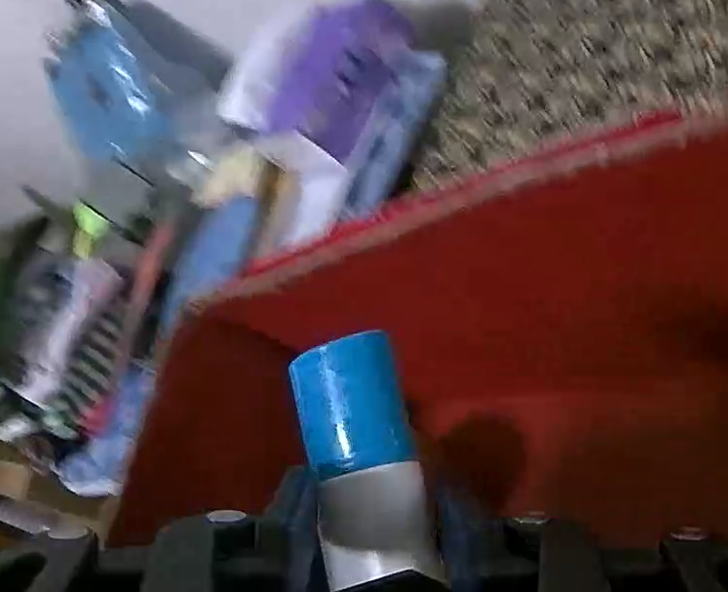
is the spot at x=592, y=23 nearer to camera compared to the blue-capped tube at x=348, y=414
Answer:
Nope
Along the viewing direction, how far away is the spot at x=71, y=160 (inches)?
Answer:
49 inches
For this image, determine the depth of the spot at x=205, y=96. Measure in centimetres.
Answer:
83 centimetres
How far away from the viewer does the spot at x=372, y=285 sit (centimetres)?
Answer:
27 centimetres
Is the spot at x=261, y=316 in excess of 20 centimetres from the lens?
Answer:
Yep
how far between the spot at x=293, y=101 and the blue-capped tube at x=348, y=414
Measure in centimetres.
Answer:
48 centimetres
